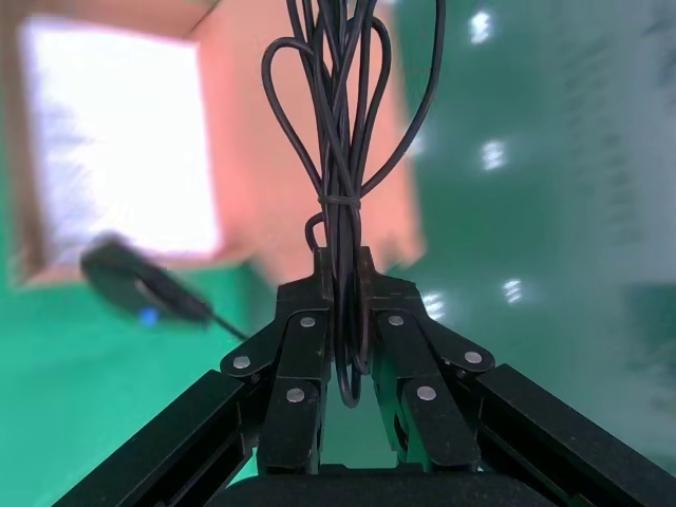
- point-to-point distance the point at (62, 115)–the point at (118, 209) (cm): 8.8
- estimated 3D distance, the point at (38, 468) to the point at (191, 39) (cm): 41.1
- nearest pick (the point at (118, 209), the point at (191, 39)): point at (118, 209)
